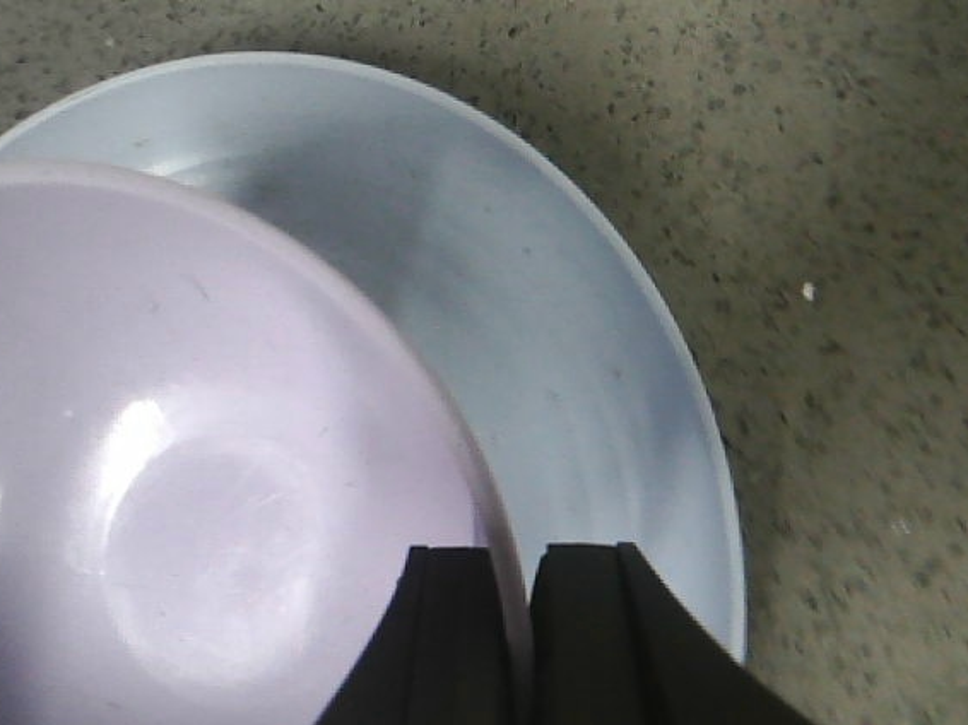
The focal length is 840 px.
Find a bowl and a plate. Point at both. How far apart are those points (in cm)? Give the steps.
Bowl: at (219, 452), depth ≈ 16.4 cm
Plate: at (527, 306), depth ≈ 18.2 cm
Offset in the image plane ≈ 6.7 cm
Depth offset = 18.2 - 16.4 = 1.8 cm
Straight-line distance = √(offset in the image plane² + depth offset²) = √(6.7² + 1.8²) = 6.9 cm
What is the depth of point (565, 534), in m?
0.18
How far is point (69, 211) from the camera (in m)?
0.12
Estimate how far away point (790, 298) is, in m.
0.18
